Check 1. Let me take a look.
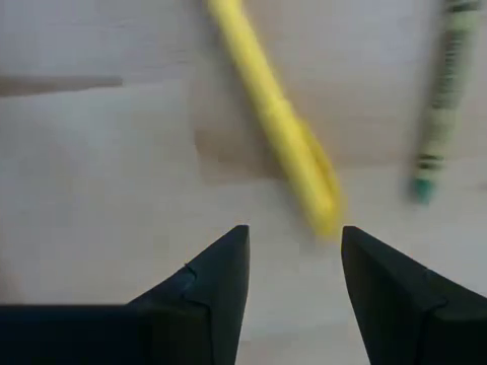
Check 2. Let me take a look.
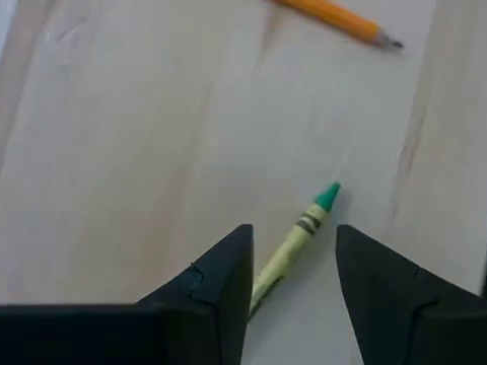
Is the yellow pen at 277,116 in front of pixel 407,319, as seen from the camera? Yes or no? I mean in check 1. No
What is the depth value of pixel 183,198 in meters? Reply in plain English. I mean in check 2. I'd estimate 0.140 m.
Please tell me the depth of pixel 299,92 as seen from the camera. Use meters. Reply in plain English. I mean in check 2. Roughly 0.142 m from the viewpoint.
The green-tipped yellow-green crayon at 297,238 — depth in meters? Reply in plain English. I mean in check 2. Its depth is about 0.138 m.
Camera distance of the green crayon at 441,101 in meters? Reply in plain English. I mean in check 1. It's about 0.132 m away.
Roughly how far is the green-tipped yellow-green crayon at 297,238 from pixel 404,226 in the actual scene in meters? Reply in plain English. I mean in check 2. Around 0.048 m.
